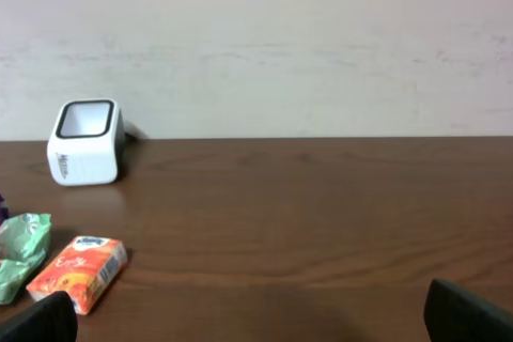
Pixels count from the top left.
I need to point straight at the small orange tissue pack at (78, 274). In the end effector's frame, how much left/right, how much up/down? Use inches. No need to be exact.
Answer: 6 in to the left, 5 in down
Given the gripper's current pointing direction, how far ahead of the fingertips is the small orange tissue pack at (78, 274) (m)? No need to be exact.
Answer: about 0.17 m
